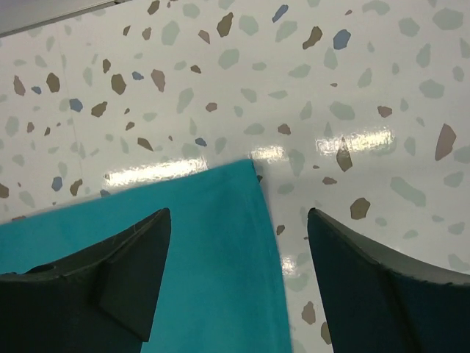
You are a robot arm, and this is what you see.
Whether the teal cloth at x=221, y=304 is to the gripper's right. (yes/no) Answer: no
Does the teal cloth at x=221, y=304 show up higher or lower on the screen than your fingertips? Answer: lower
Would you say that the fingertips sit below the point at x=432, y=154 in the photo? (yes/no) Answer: yes
